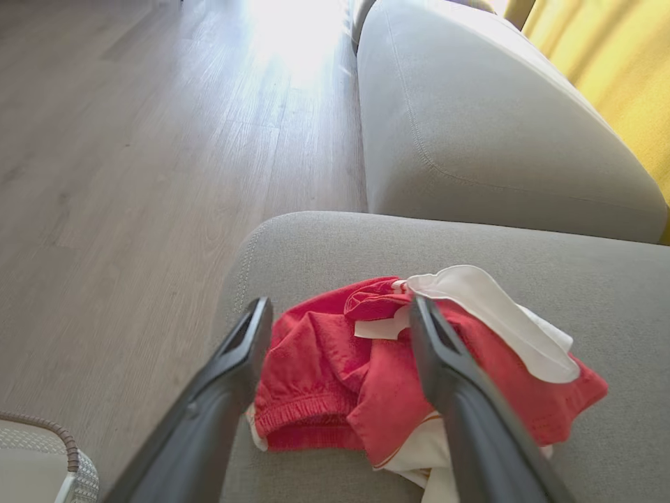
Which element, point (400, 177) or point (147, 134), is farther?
point (147, 134)

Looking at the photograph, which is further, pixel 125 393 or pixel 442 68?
pixel 442 68

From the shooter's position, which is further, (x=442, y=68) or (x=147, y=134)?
(x=147, y=134)

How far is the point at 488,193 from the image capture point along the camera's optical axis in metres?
0.546

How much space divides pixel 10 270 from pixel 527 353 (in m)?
0.897

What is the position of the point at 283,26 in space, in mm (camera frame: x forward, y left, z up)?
(1704, 255, 1109)

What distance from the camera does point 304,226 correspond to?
42.0 centimetres

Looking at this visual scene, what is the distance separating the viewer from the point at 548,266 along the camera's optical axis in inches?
15.96

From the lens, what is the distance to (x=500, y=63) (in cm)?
80.1

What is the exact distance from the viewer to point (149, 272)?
72.0 cm

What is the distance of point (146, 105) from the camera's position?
1.107 metres

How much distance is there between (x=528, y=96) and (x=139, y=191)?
3.001 ft

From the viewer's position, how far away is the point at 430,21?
94.4cm

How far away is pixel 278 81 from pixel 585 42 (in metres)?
0.995

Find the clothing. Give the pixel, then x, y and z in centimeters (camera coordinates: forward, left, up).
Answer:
(323, 377), at (24.3, 0.8, -8.8)

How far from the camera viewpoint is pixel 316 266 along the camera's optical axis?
37.1 centimetres

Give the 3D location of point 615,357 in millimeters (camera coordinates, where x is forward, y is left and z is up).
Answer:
(334, -276, -104)

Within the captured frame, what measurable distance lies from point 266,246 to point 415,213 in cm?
29.0
